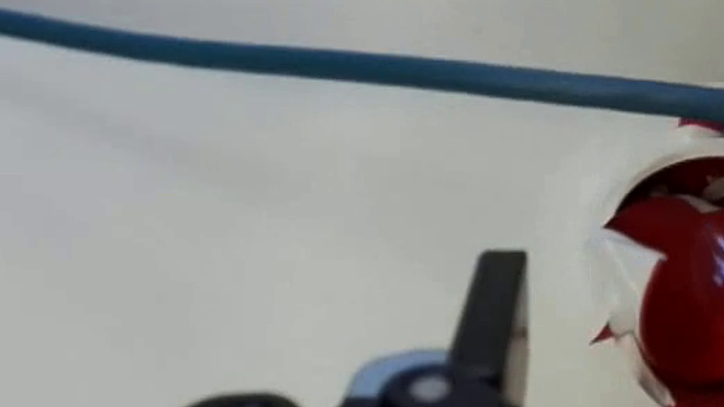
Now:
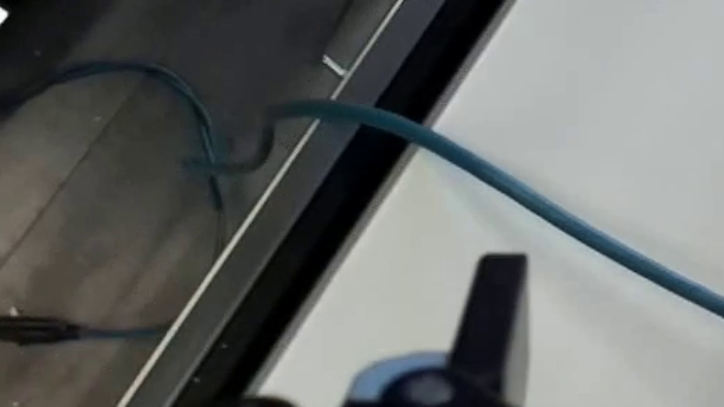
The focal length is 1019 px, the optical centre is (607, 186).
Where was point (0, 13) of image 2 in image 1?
out of view
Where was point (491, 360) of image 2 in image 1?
on the gripper
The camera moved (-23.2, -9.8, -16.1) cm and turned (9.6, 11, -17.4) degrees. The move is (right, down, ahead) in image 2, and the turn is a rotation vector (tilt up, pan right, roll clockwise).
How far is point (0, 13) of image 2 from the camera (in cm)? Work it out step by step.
Same point in image 1: out of view, so can't triangulate
Estimated depth ≈ 108.2 cm
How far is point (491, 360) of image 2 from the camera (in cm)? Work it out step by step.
Same point in image 1: it moves with the camera, so can't triangulate
Estimated depth ≈ 12.6 cm
